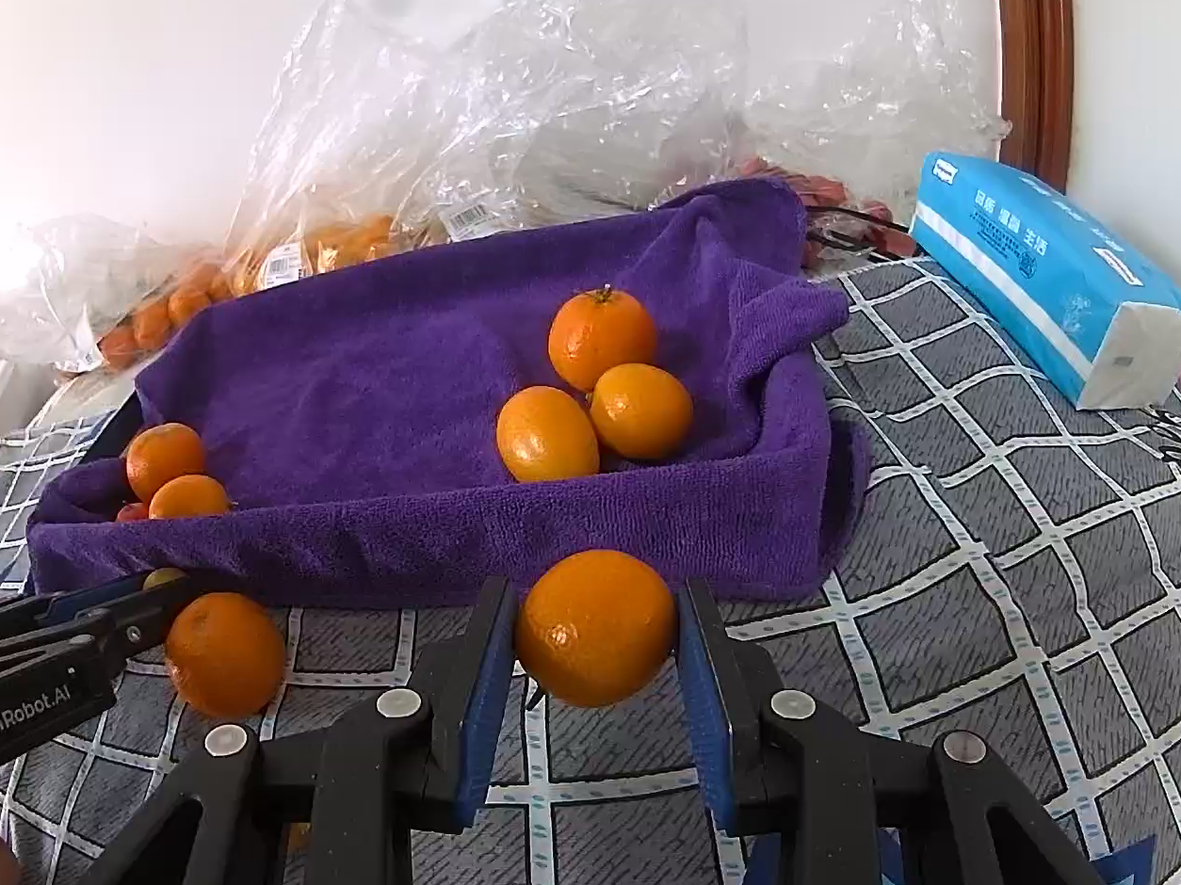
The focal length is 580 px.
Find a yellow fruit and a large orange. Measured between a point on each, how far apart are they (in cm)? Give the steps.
Yellow fruit: pixel (545, 437), depth ≈ 17.9 cm
Large orange: pixel (592, 640), depth ≈ 10.2 cm
Offset across the image ≈ 4.1 cm
Depth offset = 17.9 - 10.2 = 7.7 cm
Total distance = sqrt(offset across the image^2 + depth offset^2) = sqrt(4.1^2 + 7.7^2) = 8.7 cm
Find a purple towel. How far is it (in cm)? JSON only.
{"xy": [341, 403], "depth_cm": 25.7}
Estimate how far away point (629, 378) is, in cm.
18.8
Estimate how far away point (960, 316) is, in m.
0.22
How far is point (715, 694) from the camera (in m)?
0.08
